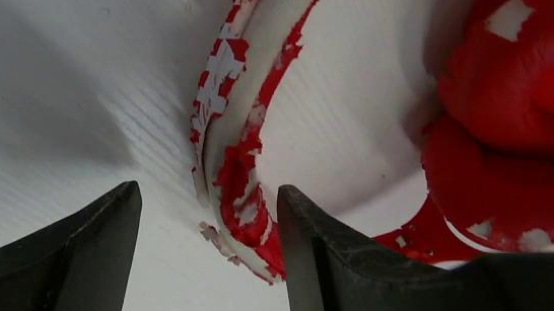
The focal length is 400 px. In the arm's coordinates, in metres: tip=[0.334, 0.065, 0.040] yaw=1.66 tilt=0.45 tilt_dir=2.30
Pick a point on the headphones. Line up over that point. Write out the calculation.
Headphones: pixel (503, 93)
Where the gripper would land: (207, 192)
Offset right in the picture ≈ 0.110 m
Offset up in the picture ≈ 0.031 m
Picture right, in the arm's axes = (cos(yaw), sin(yaw)) = (cos(1.66), sin(1.66)) = (-0.089, 0.996)
Picture up, in the arm's axes = (-sin(yaw), cos(yaw)) = (-0.996, -0.089)
Move = offset right · picture right + offset up · picture up = 0.110 · (-0.089, 0.996) + 0.031 · (-0.996, -0.089) = (-0.041, 0.107) m
Goal = tip + move = (0.334, 0.065) + (-0.041, 0.107) = (0.293, 0.172) m
Length of the move = √((-0.041)² + 0.107²) = 0.115 m
Lined up to begin with (within 0.02 m)? 0.115 ≥ 0.02, so no
